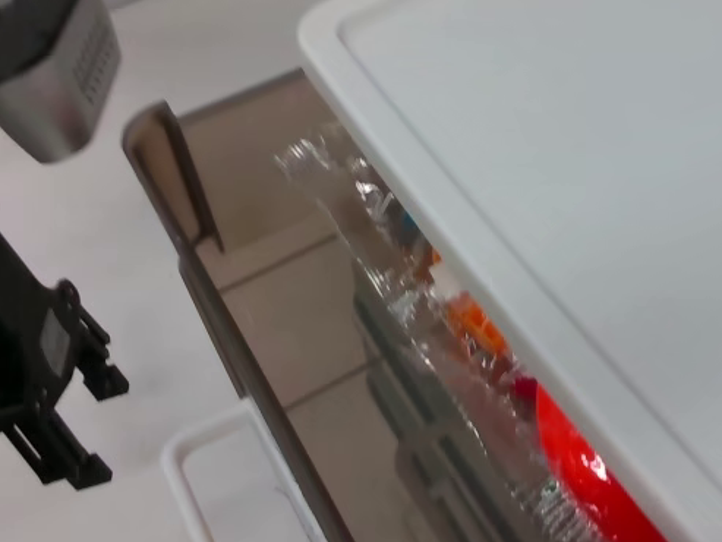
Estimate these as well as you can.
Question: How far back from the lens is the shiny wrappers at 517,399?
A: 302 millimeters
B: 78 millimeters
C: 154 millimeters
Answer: A

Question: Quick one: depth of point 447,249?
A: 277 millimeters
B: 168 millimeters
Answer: A

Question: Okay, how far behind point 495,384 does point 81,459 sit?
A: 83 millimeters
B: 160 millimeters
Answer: B

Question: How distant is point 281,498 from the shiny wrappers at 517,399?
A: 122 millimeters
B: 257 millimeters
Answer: B

